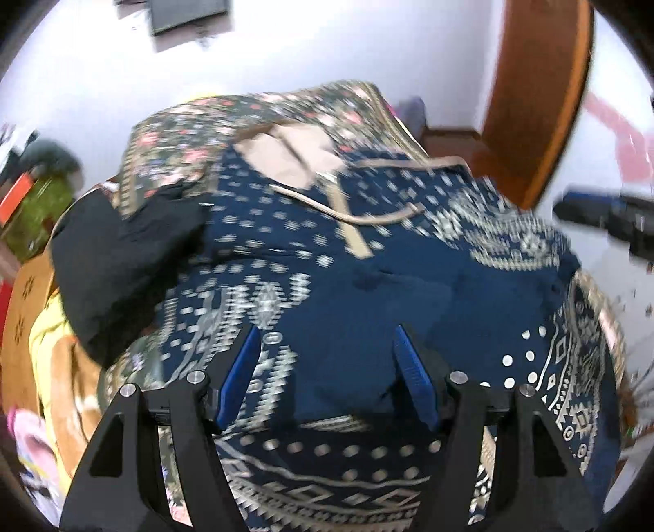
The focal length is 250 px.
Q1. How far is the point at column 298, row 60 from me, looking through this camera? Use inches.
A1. Close to 39.9in.

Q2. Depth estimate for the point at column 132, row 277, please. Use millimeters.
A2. The camera is 213mm from the point at column 132, row 277.

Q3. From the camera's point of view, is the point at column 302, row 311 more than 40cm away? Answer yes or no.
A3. no

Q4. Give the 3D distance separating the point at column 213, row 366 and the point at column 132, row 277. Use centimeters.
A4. Close to 21.7cm.

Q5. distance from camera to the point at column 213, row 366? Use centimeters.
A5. The camera is 8.0cm from the point at column 213, row 366.

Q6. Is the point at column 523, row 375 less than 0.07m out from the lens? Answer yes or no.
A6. no

